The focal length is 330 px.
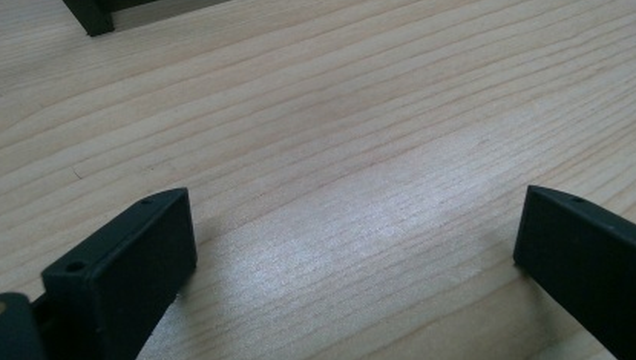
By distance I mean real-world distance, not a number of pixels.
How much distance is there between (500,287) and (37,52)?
193 millimetres

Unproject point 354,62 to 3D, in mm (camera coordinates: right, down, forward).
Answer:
(15, -47, 132)

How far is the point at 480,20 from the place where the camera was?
142 mm

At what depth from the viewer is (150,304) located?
0.224 ft

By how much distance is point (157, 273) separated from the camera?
2.76 inches

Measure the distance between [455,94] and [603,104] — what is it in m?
0.054

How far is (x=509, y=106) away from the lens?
0.123 meters

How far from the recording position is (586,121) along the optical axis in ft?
0.391

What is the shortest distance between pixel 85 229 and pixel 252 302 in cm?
5.9

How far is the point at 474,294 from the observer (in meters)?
0.095

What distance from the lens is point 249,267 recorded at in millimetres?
99

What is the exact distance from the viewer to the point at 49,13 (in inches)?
5.81

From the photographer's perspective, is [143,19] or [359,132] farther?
[143,19]

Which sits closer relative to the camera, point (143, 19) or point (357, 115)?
point (357, 115)

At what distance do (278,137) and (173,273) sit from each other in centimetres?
5.9

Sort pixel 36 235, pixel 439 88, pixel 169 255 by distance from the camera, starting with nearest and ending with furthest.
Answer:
pixel 169 255, pixel 36 235, pixel 439 88

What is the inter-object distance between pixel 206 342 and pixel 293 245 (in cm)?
3.5

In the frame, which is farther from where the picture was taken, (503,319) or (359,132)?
(359,132)

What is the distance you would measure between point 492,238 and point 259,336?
0.075 m

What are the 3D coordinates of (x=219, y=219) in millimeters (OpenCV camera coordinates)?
(-31, 13, 105)

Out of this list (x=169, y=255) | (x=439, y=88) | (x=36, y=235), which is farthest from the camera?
(x=439, y=88)

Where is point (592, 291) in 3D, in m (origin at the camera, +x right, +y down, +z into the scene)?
(0.054, 0.022, 0.065)

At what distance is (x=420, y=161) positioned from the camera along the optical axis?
113mm
